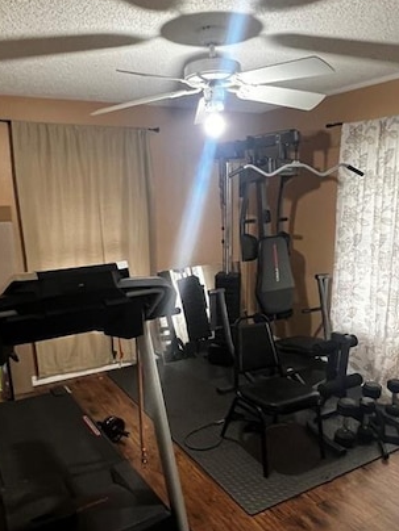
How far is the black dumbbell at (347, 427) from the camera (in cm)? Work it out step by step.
Edges: (347, 401), (346, 449)
Physical size: about 31.3 cm
Apparent size = sqrt((347 - 346)^2 + (449 - 401)^2) = 48 px
Focal length: about 440 px
Distance = focal length * physical size / apparent size = 440 * 31.3 / 48 = 286.9 cm
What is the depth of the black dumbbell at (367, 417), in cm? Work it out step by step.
Edges: (365, 397), (369, 442)
Physical size: about 29.5 cm
Apparent size = sqrt((369 - 365)^2 + (442 - 397)^2) = 45 px
Distance = focal length * physical size / apparent size = 440 * 29.5 / 45 = 288.4 cm
